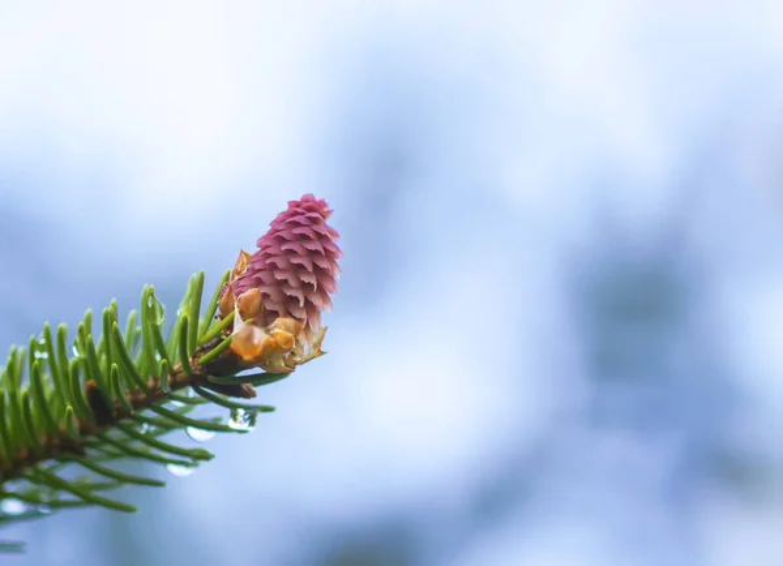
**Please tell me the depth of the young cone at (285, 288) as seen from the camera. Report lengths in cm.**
19.9

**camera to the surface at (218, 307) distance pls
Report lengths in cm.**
20.9

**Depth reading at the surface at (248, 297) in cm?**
19.8

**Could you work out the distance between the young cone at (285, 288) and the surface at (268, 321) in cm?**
0.6

